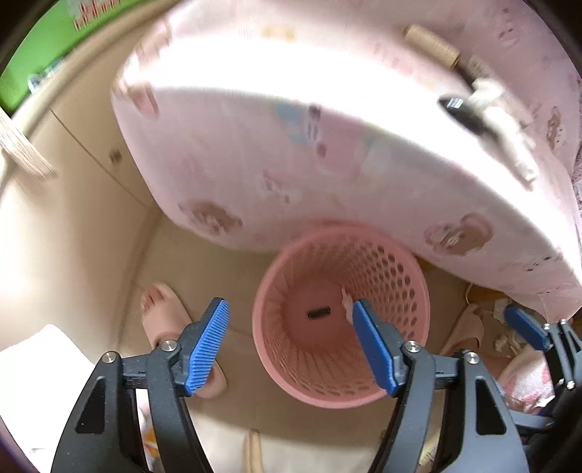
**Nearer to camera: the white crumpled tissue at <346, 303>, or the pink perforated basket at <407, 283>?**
pink perforated basket

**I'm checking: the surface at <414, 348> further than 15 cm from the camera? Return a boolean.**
false

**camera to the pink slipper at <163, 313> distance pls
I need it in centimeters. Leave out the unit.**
38.7

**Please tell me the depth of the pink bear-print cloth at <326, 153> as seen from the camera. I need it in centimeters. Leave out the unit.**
10.2

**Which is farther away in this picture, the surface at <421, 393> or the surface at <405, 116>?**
surface at <405, 116>

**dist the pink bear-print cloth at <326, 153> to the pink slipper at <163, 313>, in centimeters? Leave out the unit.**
43.7

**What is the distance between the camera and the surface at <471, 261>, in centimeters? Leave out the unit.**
16.3

